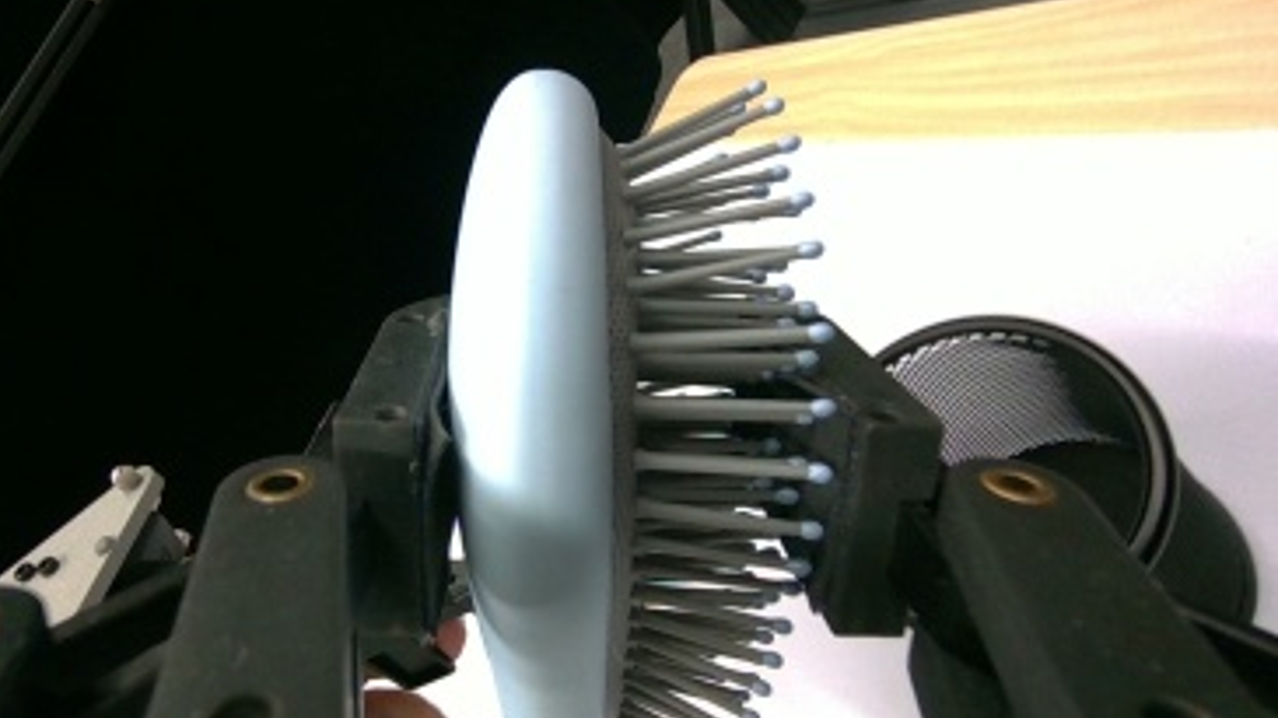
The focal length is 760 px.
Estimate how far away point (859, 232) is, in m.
0.39
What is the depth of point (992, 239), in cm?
33.3
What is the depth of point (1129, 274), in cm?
28.5
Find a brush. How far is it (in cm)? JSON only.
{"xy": [642, 530], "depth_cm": 9.0}
